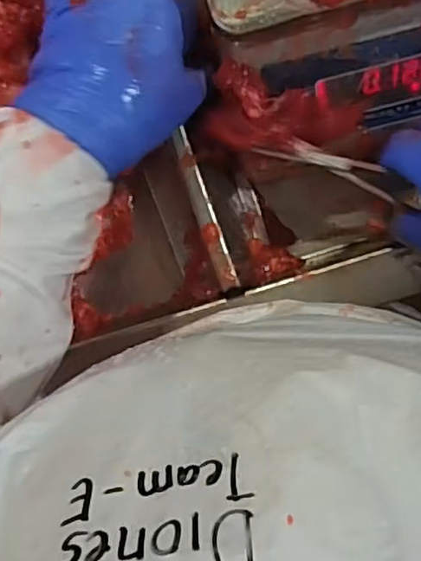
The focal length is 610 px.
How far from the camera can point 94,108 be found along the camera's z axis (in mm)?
335

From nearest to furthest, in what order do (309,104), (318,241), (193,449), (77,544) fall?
(77,544)
(193,449)
(309,104)
(318,241)

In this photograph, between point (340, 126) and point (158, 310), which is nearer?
point (340, 126)

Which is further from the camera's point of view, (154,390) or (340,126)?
(340,126)

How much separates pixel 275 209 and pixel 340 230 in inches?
2.05

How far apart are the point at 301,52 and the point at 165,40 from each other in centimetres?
8.2

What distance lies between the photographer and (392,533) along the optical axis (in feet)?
0.519

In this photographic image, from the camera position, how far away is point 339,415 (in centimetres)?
19.6

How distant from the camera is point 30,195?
1.011ft

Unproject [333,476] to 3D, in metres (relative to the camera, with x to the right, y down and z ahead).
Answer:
(0.036, 0.057, 0.174)

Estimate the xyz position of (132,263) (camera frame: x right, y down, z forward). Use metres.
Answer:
(-0.058, -0.013, 0.469)

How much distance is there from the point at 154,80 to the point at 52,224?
10.2 cm

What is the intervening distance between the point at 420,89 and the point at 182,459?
312mm

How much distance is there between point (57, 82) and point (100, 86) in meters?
0.024

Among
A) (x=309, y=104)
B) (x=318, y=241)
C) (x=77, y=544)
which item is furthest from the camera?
(x=318, y=241)

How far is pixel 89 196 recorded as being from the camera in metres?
0.326

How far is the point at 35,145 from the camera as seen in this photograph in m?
0.314

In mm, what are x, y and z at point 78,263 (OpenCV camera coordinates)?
(-70, -9, 334)

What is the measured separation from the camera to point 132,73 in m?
0.341

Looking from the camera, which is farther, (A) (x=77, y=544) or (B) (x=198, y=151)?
(B) (x=198, y=151)

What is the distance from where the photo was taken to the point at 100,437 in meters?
0.201

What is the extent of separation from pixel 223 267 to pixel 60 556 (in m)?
0.271

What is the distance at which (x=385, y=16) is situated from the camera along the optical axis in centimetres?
35.2
